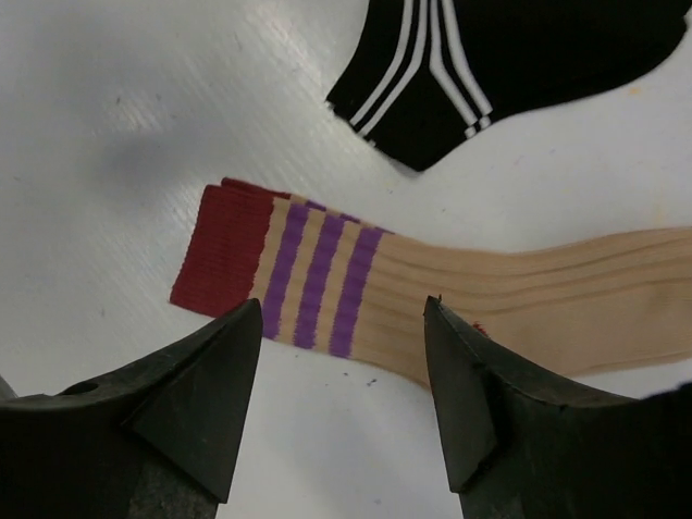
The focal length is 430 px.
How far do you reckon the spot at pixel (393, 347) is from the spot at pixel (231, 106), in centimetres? approx 16.7 cm
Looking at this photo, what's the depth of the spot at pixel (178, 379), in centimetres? 8.5 cm from the camera.
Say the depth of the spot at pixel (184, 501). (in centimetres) It's roughly 8.8 cm from the lens.
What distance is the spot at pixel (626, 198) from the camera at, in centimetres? It's 23.8 cm away.
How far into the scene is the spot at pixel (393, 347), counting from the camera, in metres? Around 0.243 m.
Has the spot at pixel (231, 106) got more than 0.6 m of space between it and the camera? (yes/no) no
